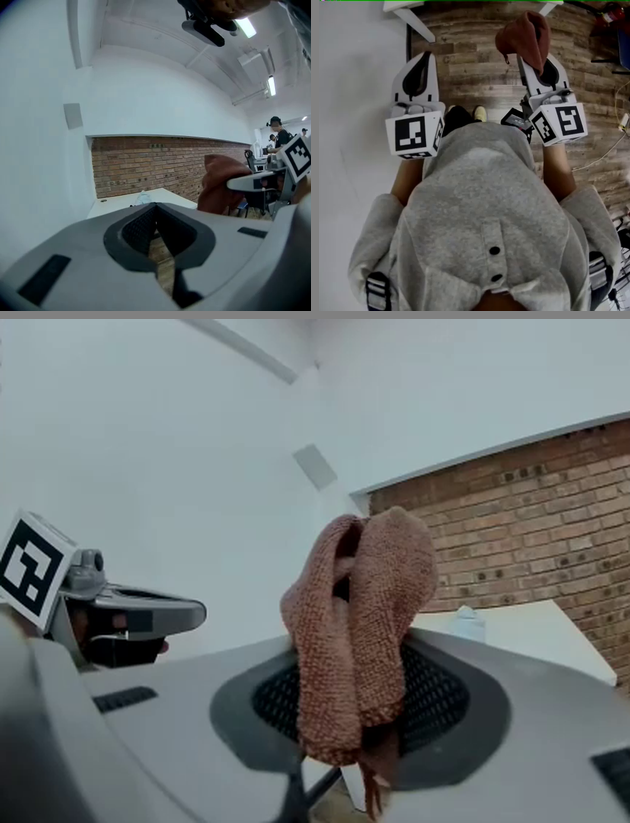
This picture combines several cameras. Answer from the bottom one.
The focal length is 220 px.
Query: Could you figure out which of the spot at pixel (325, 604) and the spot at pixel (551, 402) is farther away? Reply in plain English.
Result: Of the pair the spot at pixel (325, 604) and the spot at pixel (551, 402), the one farther out is the spot at pixel (551, 402).
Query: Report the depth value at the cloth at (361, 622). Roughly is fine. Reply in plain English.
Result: From the lens, the cloth at (361, 622) is about 9 cm away.
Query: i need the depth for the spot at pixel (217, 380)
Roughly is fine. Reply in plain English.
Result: Judging by eye, the spot at pixel (217, 380) is 75 cm from the camera.
